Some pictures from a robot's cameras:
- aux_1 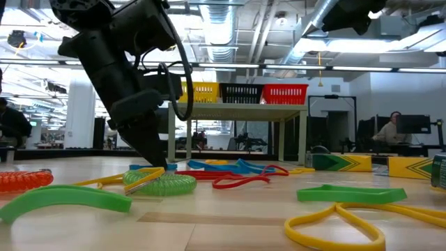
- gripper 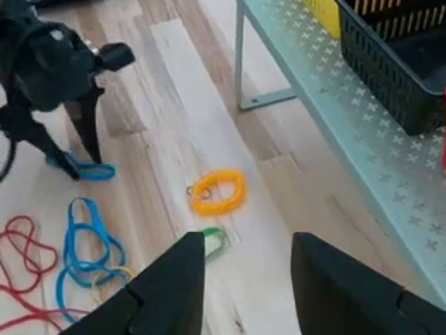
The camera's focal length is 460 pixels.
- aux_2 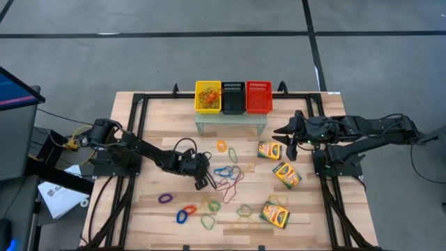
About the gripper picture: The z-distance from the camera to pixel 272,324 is 14 in.
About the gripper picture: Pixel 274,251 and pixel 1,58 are 11 in apart.
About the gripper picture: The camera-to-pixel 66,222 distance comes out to 17 in.
